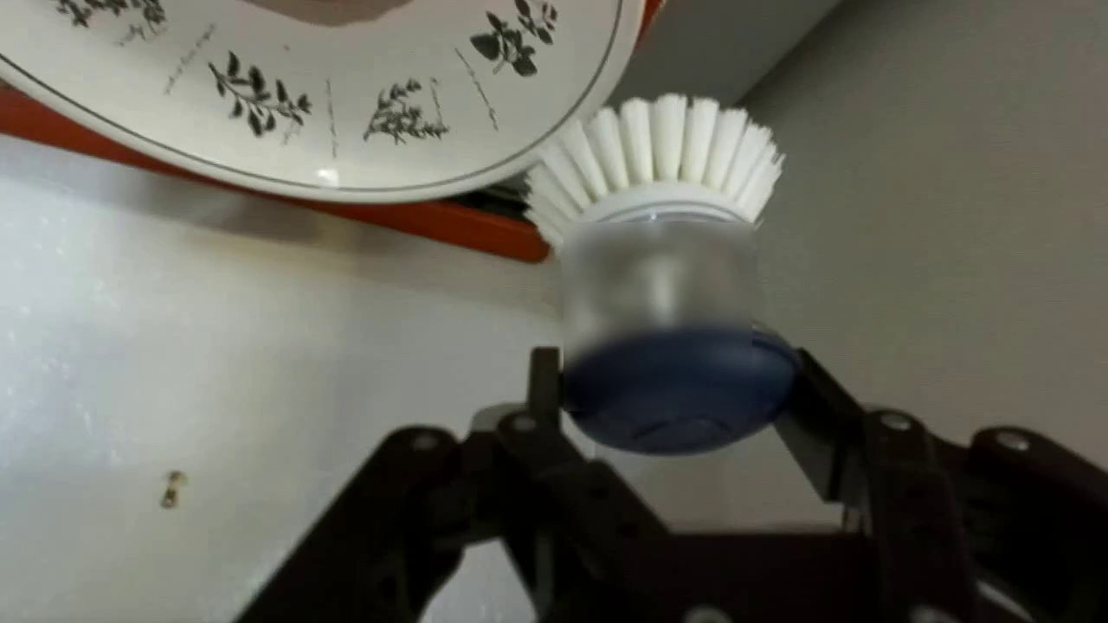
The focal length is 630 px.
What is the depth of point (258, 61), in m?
0.368
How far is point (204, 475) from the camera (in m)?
0.415
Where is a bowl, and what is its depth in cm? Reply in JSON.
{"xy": [347, 161], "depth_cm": 38.7}
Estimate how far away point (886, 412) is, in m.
0.127
